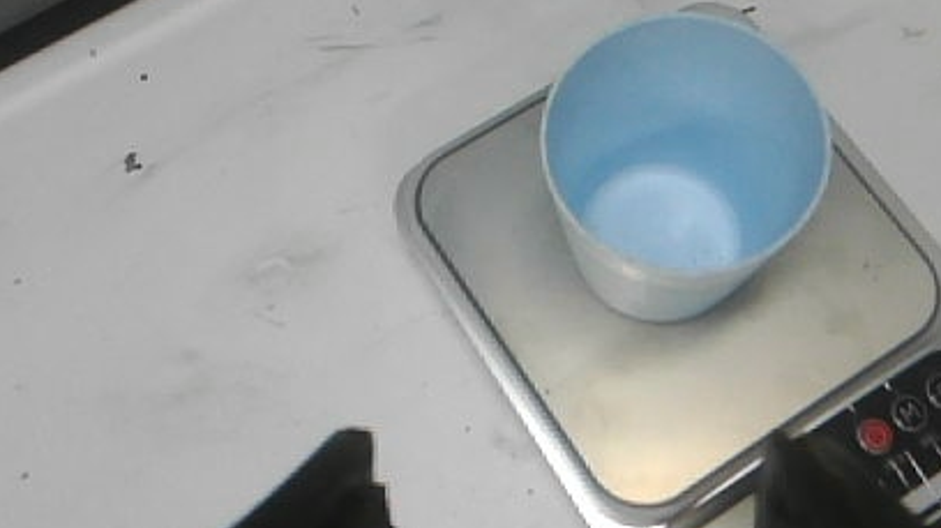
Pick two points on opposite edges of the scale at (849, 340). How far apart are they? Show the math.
Real span ≈ 14.3 cm
Opposite edges: (542, 446), (906, 210)
Span in pixels = sqrt((906 - 542)^2 + (446 - 210)^2) = 434 px
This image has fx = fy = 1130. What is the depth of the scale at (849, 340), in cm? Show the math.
Depth = focal length * real span / span in pixels = 1130 * 14.3 / 434 = 37.2 cm
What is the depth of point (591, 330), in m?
0.36
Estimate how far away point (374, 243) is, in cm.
40.8
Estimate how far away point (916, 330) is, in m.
0.36
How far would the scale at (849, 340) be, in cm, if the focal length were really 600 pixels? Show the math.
Depth = focal length * real span / span in pixels = 600 * 14.3 / 434 = 19.8 cm
